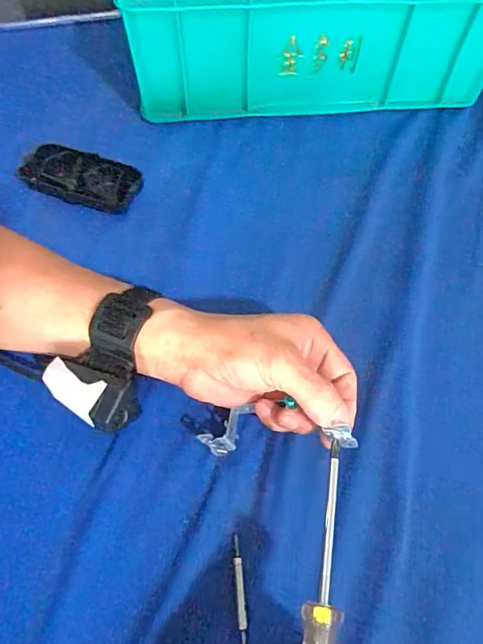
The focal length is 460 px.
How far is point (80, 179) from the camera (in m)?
0.44
